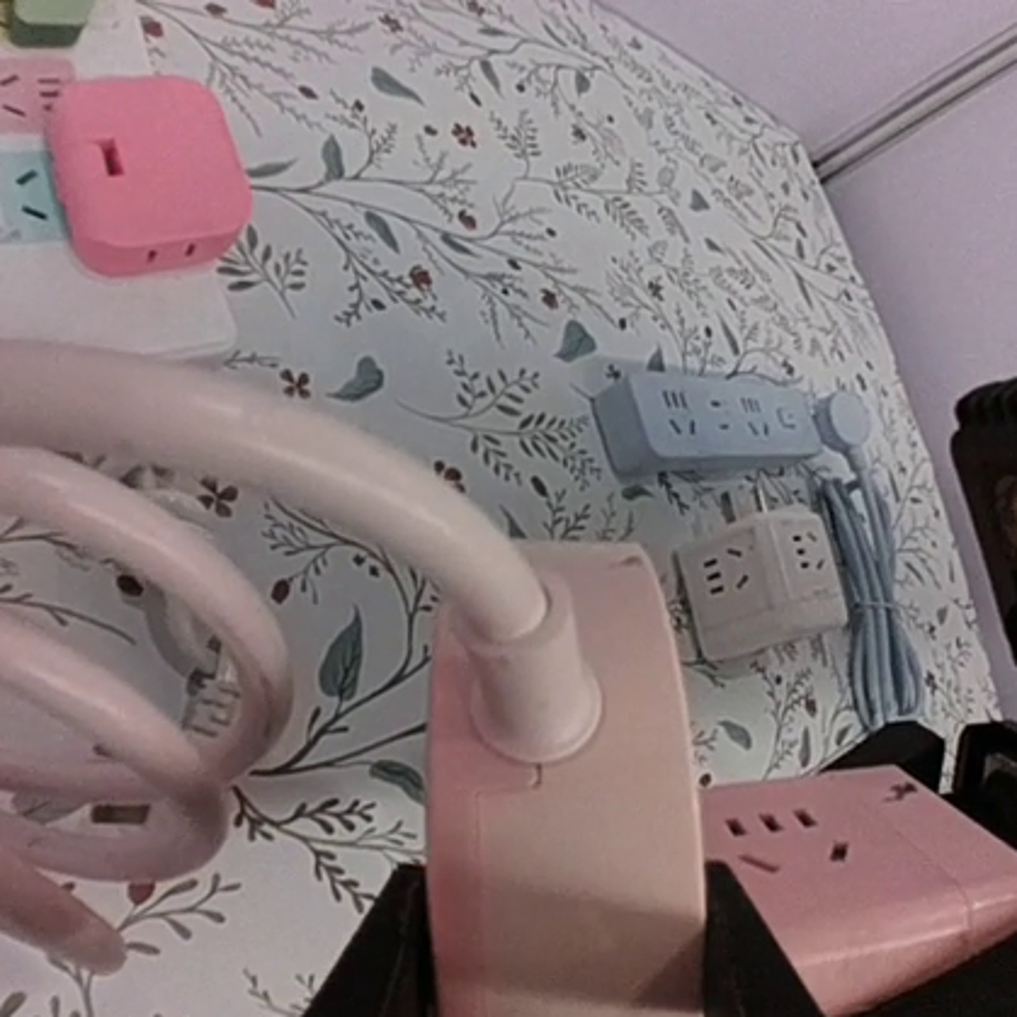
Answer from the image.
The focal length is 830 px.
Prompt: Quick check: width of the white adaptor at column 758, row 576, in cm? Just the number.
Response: 7.1

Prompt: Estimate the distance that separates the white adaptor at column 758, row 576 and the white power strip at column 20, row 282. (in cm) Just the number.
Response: 30.2

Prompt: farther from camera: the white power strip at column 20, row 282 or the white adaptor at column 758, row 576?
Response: white adaptor

